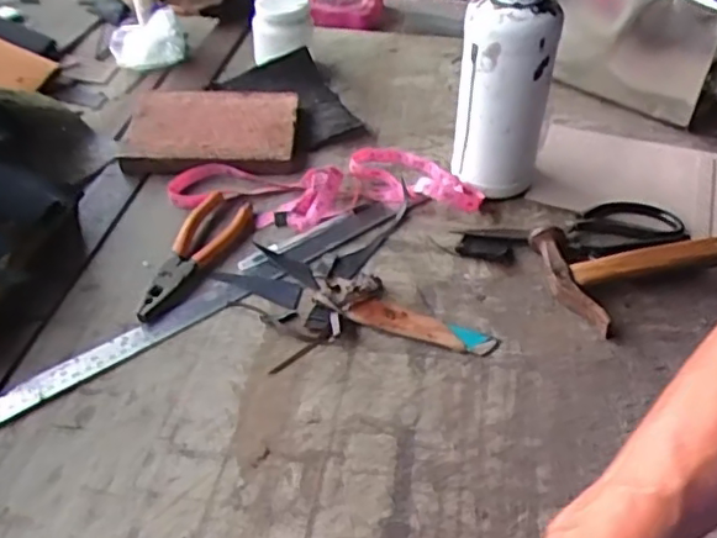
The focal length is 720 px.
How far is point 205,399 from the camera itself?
1.812ft

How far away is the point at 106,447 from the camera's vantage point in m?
0.522

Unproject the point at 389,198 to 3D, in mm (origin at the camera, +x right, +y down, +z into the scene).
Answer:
(32, -73, 741)

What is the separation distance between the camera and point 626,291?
25.11 inches

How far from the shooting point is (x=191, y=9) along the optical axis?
43.07 inches

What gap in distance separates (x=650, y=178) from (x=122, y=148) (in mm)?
575

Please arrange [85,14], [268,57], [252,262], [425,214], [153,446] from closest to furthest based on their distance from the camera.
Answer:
[153,446] < [252,262] < [425,214] < [268,57] < [85,14]

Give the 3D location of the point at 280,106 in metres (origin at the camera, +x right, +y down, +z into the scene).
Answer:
(-0.090, -0.188, 0.831)

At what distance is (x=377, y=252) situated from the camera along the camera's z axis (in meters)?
0.679

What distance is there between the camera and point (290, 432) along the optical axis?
20.86 inches

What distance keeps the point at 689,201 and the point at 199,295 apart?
1.666 ft

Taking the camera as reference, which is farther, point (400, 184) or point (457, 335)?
point (400, 184)

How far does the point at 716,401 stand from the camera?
1.148 ft

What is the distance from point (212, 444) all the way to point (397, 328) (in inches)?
7.03

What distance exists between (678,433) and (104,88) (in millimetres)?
804

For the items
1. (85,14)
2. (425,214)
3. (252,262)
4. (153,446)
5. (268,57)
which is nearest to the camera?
(153,446)

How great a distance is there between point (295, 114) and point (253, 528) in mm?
494

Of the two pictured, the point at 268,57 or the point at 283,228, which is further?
the point at 268,57

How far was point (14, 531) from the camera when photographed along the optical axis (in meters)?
0.472

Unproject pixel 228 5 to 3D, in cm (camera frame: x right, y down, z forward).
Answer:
(-18.3, -37.2, 101.4)

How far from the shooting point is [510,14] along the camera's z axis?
61.8 centimetres

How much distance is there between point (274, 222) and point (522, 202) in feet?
0.834

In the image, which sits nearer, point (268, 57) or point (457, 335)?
point (457, 335)
